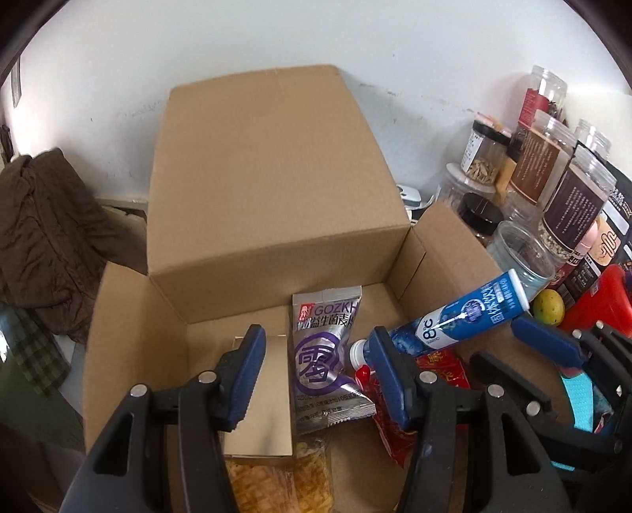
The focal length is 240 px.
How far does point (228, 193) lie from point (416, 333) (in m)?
0.181

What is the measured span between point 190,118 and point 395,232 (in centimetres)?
24.1

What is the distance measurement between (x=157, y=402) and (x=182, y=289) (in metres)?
0.139

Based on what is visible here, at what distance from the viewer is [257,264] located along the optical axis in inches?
7.53

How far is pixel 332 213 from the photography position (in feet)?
0.647

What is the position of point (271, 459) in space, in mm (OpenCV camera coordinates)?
(-31, 136, 130)

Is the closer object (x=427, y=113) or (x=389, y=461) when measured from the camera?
(x=389, y=461)

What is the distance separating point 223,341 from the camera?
0.716ft

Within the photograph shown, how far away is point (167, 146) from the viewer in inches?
7.35

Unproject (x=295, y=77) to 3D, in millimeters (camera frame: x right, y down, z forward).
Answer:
(-25, -232, 231)

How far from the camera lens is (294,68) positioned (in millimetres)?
236

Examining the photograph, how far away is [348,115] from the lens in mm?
226

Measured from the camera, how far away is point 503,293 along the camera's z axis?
0.358 feet

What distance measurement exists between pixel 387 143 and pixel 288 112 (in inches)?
6.75

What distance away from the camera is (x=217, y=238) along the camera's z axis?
17.6cm

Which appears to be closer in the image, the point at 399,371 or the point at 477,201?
the point at 399,371

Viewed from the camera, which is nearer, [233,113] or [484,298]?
[484,298]

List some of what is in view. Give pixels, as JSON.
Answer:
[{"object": "brown jacket", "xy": [47, 236]}, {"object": "white wall", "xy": [276, 35]}]
